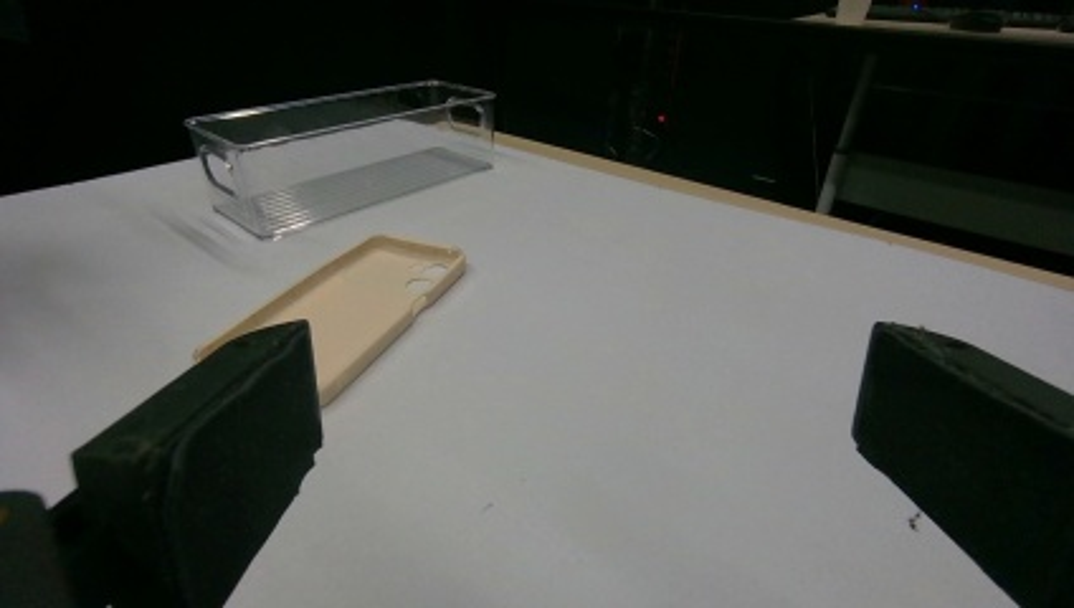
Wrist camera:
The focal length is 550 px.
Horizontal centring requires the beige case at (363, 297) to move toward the right.
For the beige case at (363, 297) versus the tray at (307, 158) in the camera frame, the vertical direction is down.
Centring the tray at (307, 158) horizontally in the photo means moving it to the right.
